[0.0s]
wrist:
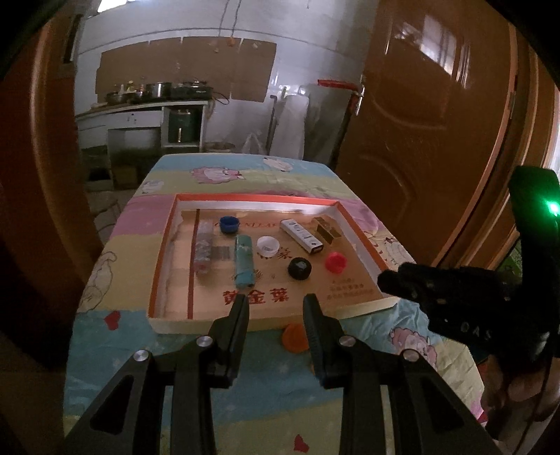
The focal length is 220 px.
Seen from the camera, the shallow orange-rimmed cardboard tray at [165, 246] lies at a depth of 0.246 meters.
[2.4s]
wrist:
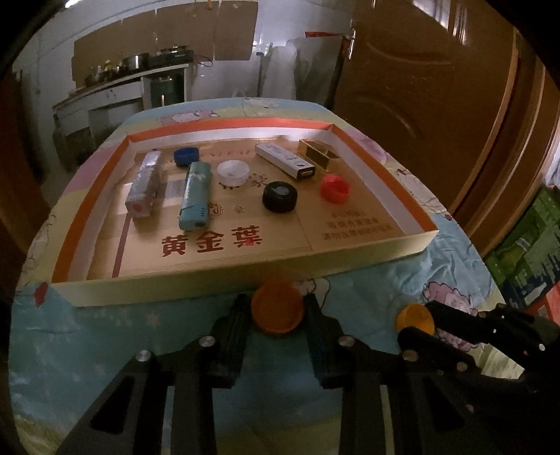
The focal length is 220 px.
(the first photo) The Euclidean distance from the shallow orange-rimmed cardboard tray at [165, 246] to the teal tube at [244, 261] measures 0.104 meters.
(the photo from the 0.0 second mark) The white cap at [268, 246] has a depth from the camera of 0.289 meters.
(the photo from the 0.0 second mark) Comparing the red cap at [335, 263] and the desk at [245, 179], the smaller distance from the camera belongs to the red cap.
